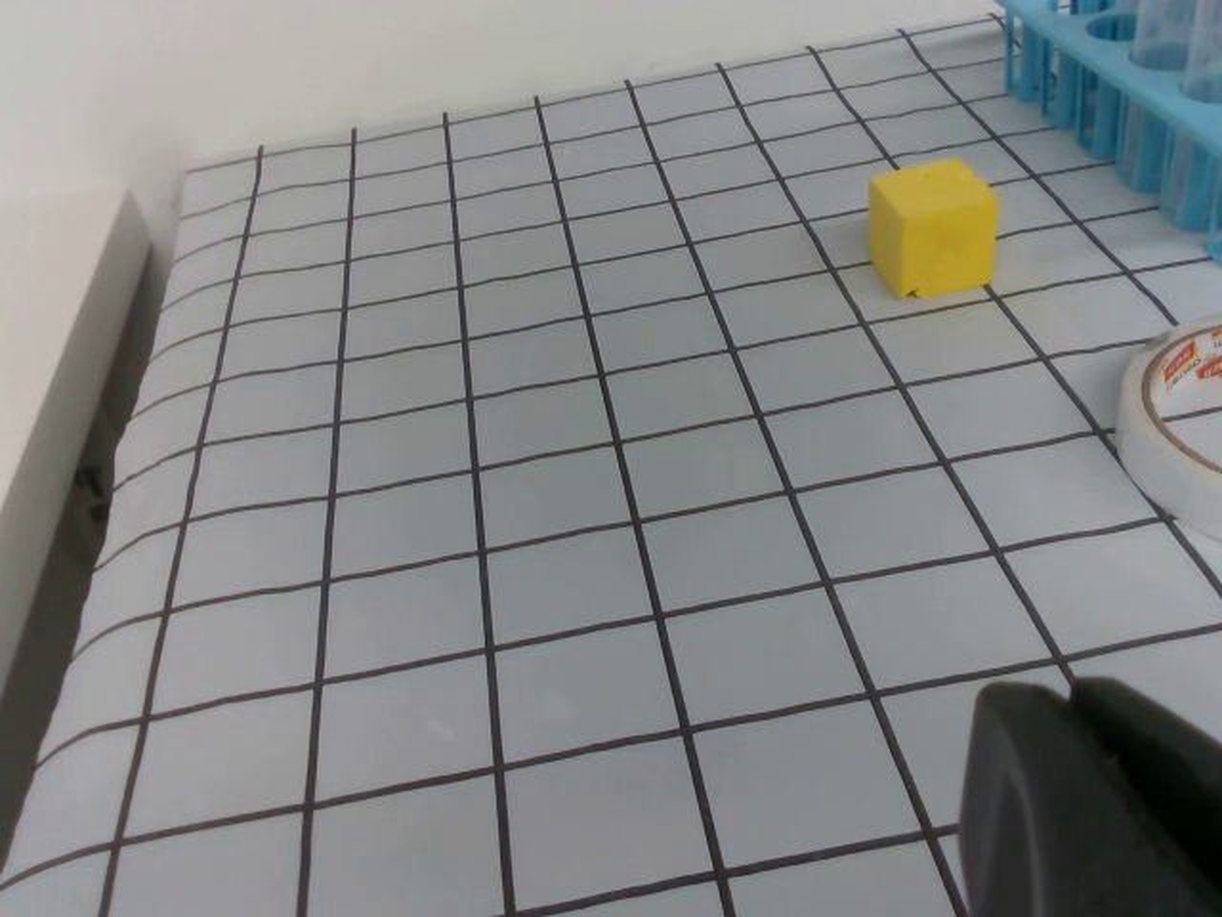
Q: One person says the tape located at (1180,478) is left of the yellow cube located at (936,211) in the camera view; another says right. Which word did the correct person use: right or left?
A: right
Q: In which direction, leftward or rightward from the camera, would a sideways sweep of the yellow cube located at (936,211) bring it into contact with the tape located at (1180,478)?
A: rightward
